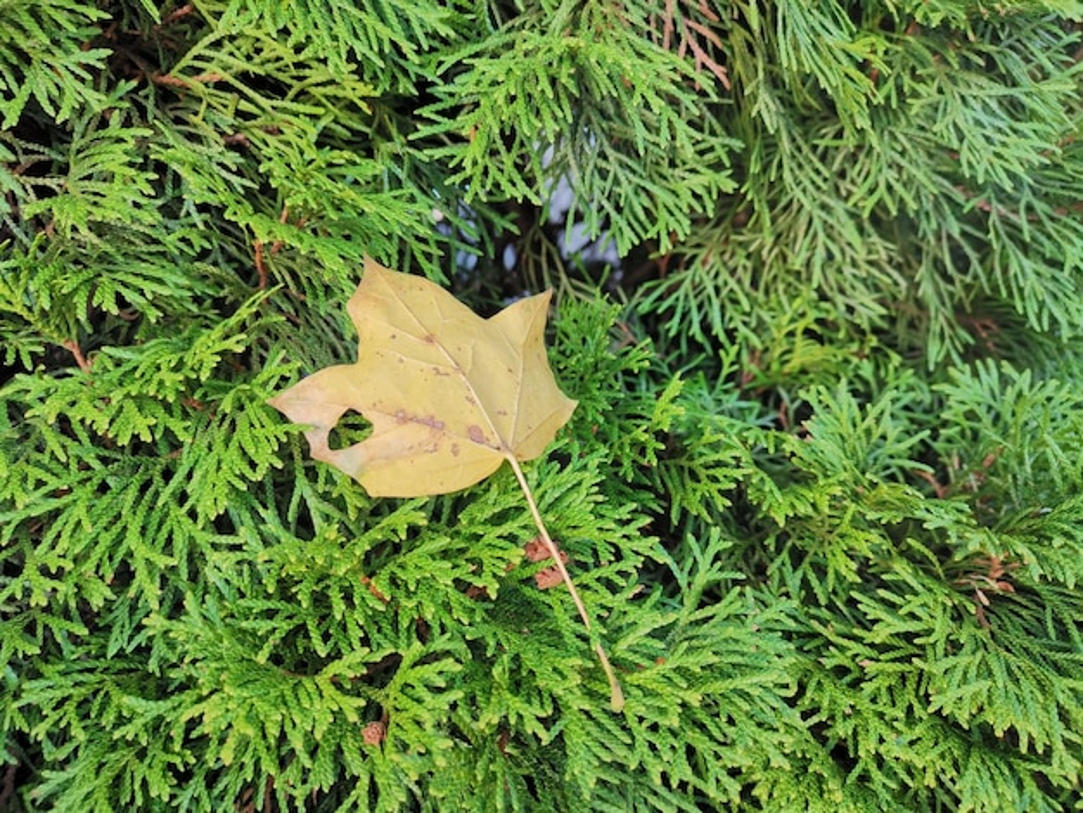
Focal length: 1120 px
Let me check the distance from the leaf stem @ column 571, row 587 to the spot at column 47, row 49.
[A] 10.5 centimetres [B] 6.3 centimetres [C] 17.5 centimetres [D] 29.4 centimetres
D
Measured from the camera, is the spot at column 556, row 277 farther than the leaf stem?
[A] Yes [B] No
A
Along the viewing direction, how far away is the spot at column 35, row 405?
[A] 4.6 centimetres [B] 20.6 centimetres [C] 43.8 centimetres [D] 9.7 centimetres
C
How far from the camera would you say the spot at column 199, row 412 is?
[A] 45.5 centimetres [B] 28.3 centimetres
A
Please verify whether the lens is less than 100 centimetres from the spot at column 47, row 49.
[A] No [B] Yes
B
